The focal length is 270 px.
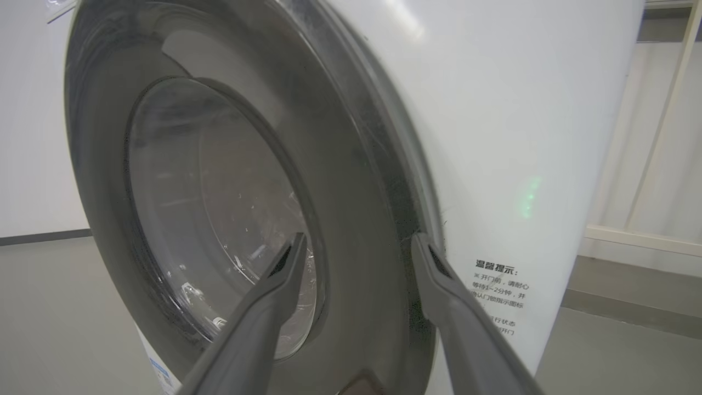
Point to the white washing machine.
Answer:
(493, 137)

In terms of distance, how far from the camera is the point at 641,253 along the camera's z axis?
81.7 centimetres

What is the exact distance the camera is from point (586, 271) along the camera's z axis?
2.550 feet

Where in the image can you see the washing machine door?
(351, 181)

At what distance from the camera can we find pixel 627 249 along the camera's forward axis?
829 millimetres
